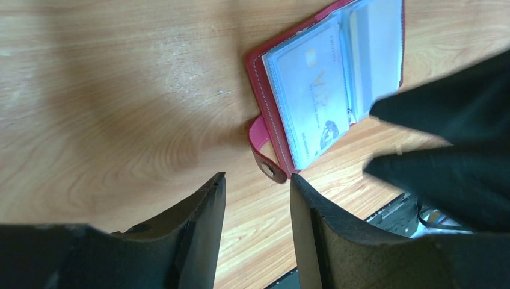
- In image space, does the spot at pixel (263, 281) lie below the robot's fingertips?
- Yes.
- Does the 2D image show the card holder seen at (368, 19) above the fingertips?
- Yes.
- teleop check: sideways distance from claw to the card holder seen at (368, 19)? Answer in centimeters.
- Compared with the fingertips, the card holder seen at (368, 19) sits off to the side by 8 centimeters to the right.
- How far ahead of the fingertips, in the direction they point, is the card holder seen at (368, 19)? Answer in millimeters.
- To be level with the card holder seen at (368, 19), the gripper must still advance 111 millimeters.
